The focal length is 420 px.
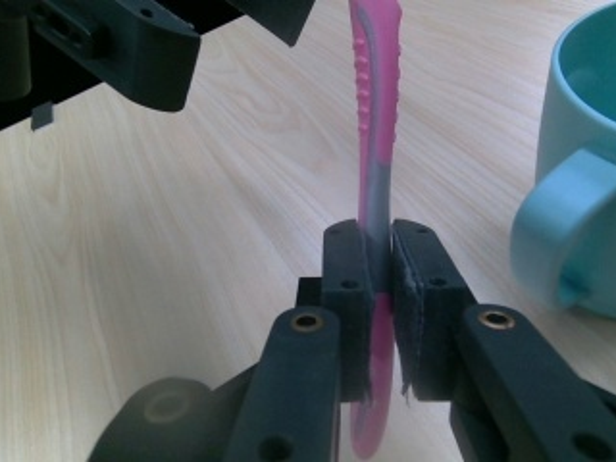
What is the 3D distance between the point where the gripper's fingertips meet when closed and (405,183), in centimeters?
14.9

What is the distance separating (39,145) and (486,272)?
40.7 centimetres

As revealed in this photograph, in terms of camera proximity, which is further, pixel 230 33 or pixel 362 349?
pixel 230 33

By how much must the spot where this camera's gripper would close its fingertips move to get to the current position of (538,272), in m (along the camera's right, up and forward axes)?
(0.052, -0.006, 0.010)

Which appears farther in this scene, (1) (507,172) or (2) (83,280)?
(2) (83,280)

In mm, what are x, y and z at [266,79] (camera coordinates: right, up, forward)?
(-36, 134, 374)

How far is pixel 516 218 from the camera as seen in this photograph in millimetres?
117

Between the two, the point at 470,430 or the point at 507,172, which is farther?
the point at 507,172

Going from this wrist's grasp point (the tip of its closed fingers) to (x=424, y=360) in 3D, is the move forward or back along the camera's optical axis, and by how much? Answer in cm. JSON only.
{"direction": "back", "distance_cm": 3.6}

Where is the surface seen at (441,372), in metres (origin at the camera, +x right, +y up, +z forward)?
(0.025, -0.026, 0.076)

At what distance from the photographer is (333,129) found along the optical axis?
0.990 ft

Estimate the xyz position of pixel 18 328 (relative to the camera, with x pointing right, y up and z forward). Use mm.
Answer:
(-171, -58, 259)

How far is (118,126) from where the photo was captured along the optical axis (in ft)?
1.28

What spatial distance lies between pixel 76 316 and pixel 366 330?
0.23 m

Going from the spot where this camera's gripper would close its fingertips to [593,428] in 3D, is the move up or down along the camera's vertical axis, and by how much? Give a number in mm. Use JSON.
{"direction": "down", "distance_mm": 16}

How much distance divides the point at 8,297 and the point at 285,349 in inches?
11.27

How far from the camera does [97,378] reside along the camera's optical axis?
0.721 feet

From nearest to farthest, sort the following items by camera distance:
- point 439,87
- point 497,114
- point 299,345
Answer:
point 299,345, point 497,114, point 439,87

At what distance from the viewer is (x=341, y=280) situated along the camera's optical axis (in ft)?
0.26

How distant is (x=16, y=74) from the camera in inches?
7.51

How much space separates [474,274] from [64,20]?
0.18 m

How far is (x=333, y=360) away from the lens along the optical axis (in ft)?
0.20

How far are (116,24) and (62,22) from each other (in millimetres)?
19

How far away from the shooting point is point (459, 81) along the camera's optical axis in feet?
0.99

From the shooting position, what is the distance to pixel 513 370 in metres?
0.06

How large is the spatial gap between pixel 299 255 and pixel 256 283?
0.03 meters

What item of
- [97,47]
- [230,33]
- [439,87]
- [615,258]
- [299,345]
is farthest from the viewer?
[230,33]
